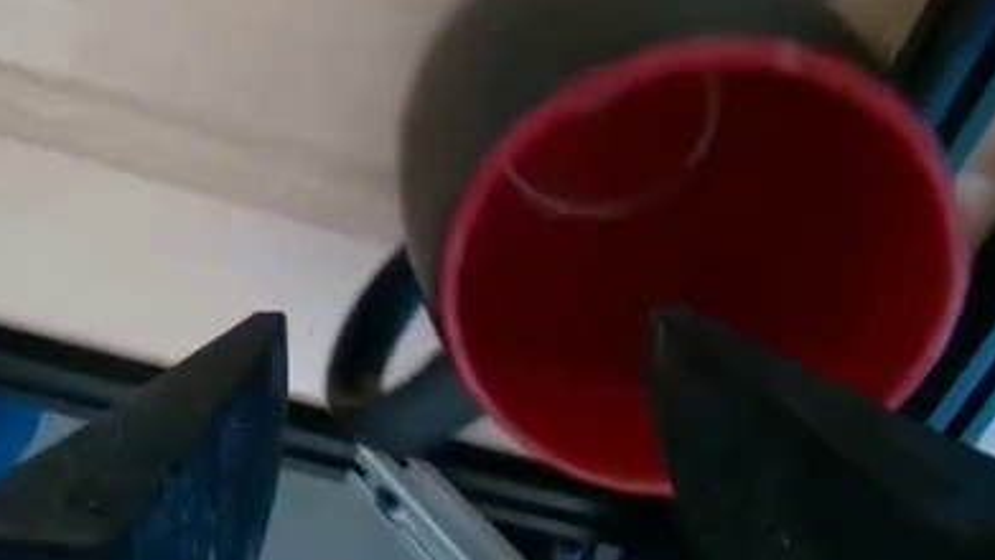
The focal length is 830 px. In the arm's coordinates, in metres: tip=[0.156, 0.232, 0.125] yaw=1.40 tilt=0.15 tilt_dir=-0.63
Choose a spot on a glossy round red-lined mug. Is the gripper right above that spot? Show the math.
Glossy round red-lined mug: at (698, 255)
Where the gripper would land: (467, 41)
Offset right in the image ≈ 0.068 m
Offset up in the image ≈ -0.055 m
Image right, in the arm's axes = (cos(yaw), sin(yaw)) = (cos(1.40), sin(1.40)) = (0.170, 0.985)
Image up, in the arm's axes = (-sin(yaw), cos(yaw)) = (-0.985, 0.170)
Move = offset right × image right + offset up × image up = 0.068 × (0.170, 0.985) + (-0.055) × (-0.985, 0.170) = (0.066, 0.058) m
Goal = tip + move = (0.156, 0.232) + (0.066, 0.058) = (0.222, 0.290) m
Length of the move = √(0.066² + 0.058²) = 0.088 m
Lined up (within 0.02 m)? 0.088 ≥ 0.02, so no
